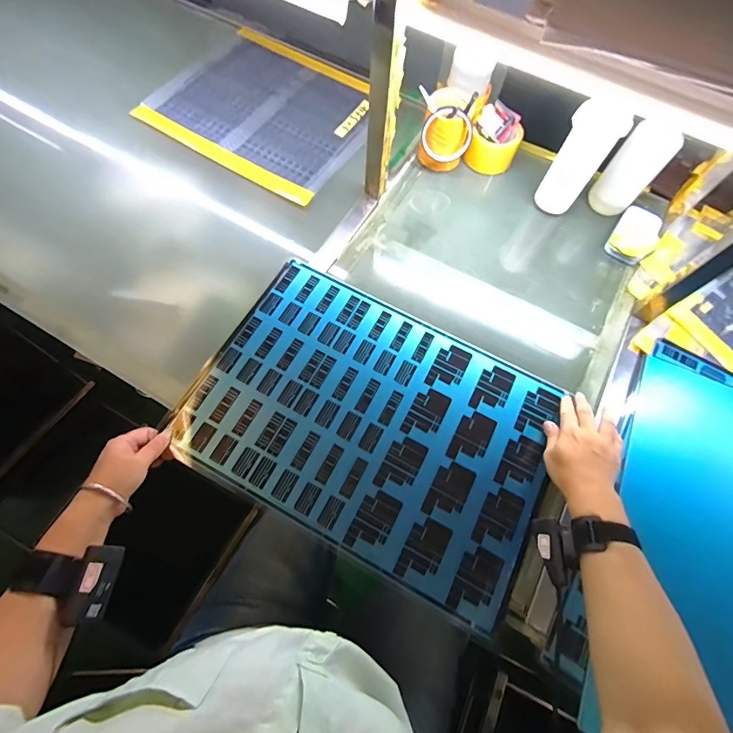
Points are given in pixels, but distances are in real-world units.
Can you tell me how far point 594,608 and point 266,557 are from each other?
412 millimetres

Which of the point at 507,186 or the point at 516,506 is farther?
the point at 507,186

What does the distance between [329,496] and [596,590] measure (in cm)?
30.1

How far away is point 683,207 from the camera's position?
67.7 centimetres

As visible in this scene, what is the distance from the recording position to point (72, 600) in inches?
13.83

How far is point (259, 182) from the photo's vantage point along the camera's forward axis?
25.88 inches

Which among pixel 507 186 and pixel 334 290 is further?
pixel 507 186

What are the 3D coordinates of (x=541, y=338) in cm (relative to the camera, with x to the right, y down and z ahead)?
(28.0, -4.5, 60.0)

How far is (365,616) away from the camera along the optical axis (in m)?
0.551

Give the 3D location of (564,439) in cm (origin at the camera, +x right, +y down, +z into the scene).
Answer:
(25.2, 9.2, 47.5)

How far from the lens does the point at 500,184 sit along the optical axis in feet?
2.374

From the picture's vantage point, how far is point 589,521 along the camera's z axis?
1.291ft

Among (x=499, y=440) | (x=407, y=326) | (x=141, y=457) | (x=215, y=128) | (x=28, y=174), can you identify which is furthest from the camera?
(x=28, y=174)

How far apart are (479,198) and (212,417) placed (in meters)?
0.623

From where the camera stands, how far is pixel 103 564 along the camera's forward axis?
0.369 metres

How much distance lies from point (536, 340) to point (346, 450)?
34.9 centimetres

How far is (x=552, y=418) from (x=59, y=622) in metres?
0.609

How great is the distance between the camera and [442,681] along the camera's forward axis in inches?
19.45

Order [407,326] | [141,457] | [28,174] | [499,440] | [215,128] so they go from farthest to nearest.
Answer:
[28,174], [215,128], [407,326], [499,440], [141,457]

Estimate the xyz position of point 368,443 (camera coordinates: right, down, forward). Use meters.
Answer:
(0.003, 0.106, 0.518)

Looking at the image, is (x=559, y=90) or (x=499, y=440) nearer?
(x=499, y=440)

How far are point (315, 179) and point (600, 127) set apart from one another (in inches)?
18.12

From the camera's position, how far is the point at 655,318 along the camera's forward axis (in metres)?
0.588
